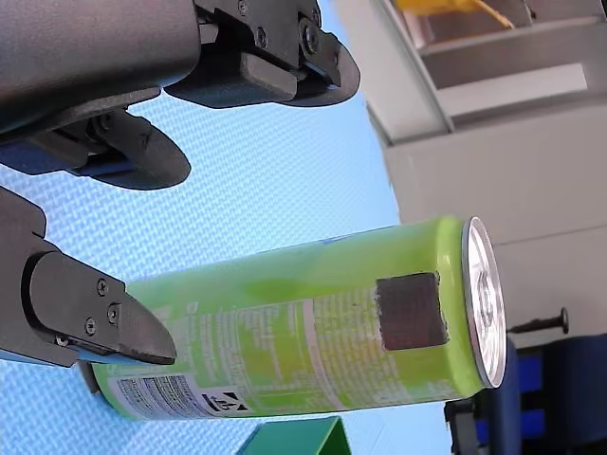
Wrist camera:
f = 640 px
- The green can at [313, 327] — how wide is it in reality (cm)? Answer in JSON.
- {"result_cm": 5.4}
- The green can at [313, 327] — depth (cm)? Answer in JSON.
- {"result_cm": 17.8}
